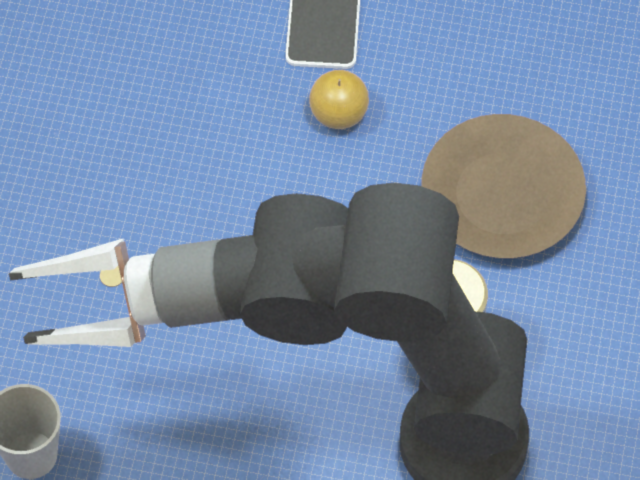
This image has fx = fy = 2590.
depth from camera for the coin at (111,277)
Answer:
2.62 m
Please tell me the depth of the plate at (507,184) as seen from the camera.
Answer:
2.67 m
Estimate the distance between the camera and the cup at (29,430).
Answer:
2.53 m
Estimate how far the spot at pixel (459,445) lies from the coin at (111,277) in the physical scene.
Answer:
0.43 m
